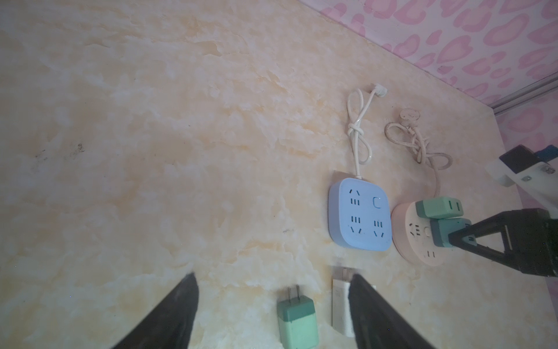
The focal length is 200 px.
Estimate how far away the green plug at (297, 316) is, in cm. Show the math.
Real size ≈ 4.5 cm
Edge pixels: (278, 319), (315, 315)
Apparent size = √((315 - 278)² + (319 - 315)²) = 37 px
Depth = focal length × real size / apparent size = 200 × 4.5 / 37 = 24.3 cm
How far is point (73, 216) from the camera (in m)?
0.20
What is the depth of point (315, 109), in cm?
36.4
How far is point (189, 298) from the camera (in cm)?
8.4
